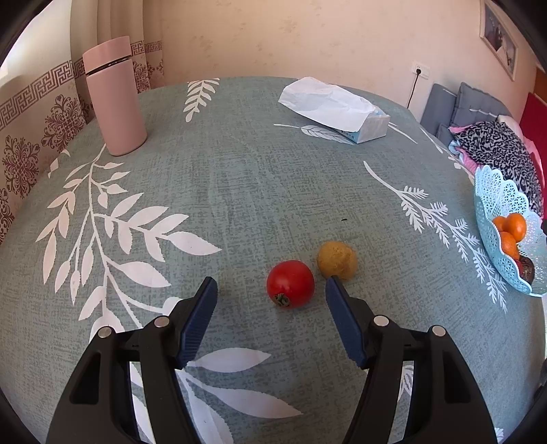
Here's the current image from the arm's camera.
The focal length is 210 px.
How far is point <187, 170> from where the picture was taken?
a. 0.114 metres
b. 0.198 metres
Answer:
b
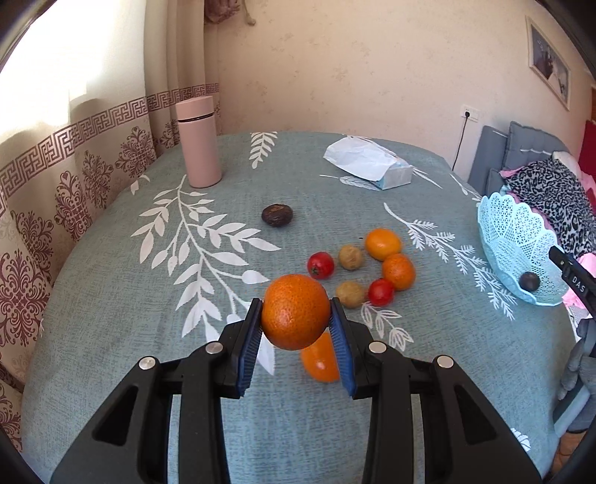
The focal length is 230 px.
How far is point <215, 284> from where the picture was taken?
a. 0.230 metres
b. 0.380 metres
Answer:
a
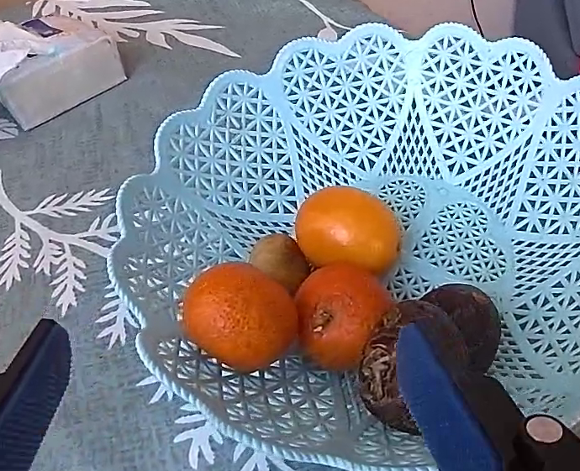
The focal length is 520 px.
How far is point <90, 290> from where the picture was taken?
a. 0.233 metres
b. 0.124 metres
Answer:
a
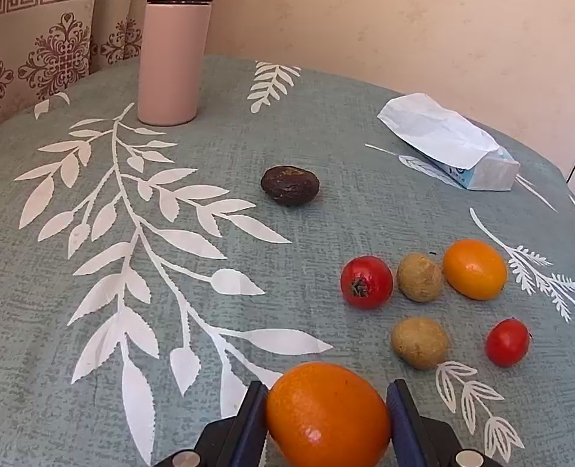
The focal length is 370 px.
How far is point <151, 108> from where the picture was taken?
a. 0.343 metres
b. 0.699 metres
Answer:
a
